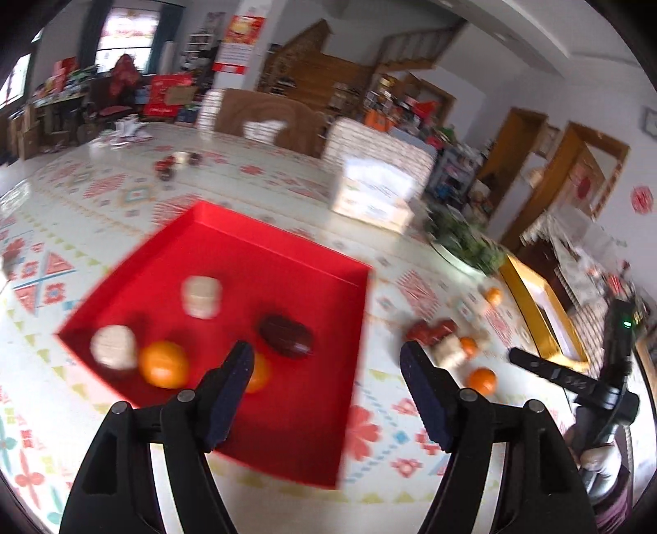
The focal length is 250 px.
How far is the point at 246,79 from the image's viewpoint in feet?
6.038

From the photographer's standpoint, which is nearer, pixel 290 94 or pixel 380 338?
pixel 380 338

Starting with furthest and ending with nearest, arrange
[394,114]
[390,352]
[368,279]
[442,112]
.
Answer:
[442,112] → [394,114] → [368,279] → [390,352]

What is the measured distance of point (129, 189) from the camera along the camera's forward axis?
304 mm

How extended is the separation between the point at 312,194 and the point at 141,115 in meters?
3.313

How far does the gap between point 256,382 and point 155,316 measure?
114 mm

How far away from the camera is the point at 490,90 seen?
2996mm

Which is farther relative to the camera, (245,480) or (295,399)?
(295,399)

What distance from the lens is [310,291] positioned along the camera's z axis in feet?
0.915

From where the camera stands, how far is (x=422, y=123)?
8.423 ft

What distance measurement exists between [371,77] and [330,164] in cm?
279.9

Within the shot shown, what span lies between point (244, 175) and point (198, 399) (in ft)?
1.517

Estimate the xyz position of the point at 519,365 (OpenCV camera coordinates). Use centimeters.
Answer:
(20.3, 9.4, 19.9)

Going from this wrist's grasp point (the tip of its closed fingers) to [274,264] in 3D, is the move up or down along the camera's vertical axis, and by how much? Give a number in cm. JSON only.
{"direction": "up", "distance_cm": 4.9}

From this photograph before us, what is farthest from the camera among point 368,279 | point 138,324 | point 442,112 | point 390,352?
point 442,112

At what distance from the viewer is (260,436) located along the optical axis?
0.502 ft

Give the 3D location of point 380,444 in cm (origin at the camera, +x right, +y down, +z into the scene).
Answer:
(4.4, 14.3, 17.7)

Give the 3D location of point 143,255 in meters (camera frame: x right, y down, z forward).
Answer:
(-0.187, -0.022, 0.207)

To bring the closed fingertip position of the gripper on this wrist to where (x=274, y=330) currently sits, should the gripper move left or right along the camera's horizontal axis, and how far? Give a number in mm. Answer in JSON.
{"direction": "left", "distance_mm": 43}

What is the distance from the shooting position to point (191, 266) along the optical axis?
0.800 feet

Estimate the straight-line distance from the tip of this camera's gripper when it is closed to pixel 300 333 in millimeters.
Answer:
79

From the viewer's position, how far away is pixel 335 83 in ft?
9.904

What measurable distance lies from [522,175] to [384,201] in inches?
123.35

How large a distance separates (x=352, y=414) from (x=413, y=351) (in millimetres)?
93

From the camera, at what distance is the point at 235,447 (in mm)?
140

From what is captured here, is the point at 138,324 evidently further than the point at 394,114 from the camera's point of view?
No

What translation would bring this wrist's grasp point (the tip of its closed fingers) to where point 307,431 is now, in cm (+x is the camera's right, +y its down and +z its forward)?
(-1.6, 8.4, 3.8)
